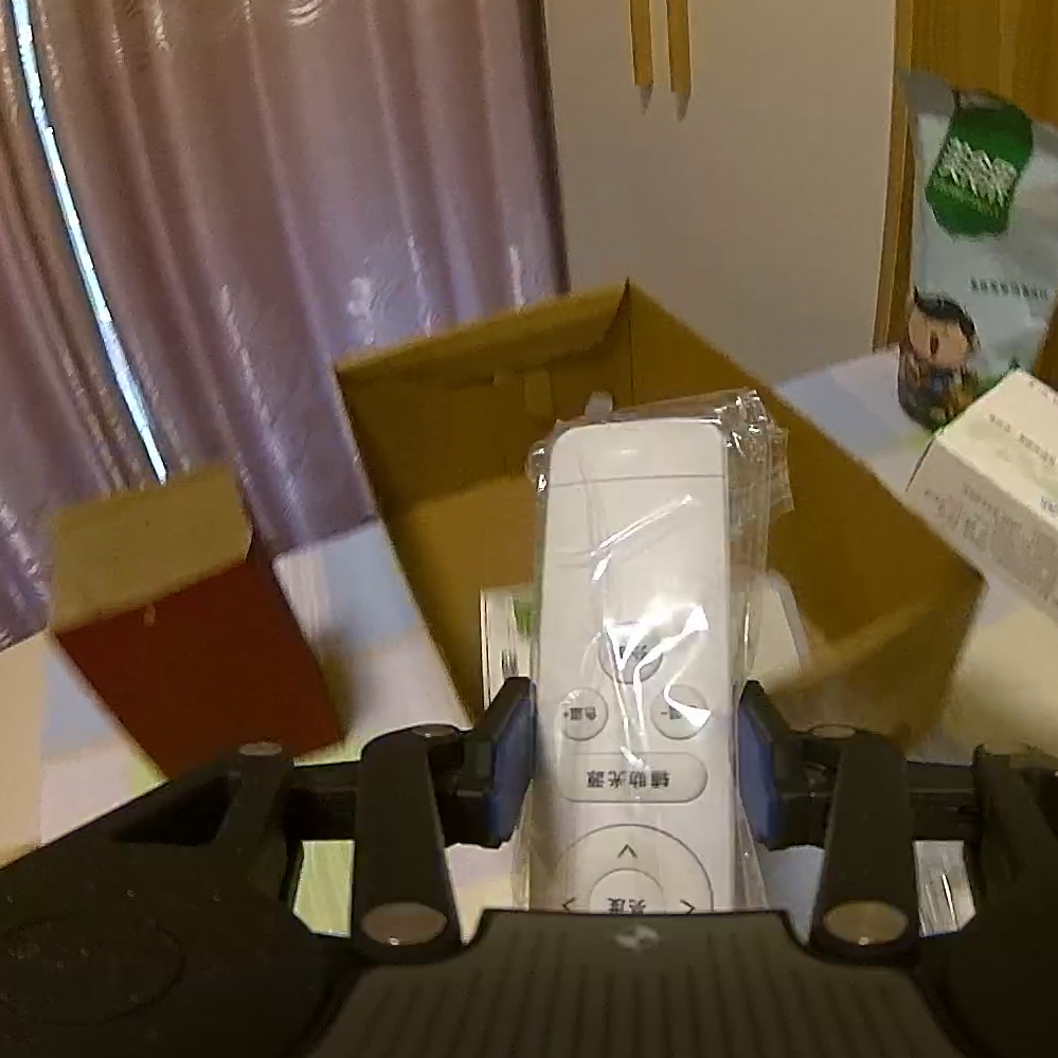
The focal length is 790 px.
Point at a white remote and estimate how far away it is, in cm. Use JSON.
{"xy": [634, 634], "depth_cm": 14.4}
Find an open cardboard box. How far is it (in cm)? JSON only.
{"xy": [878, 550], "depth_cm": 36.1}
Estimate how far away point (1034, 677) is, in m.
0.41
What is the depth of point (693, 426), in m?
0.16
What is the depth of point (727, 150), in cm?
82.5
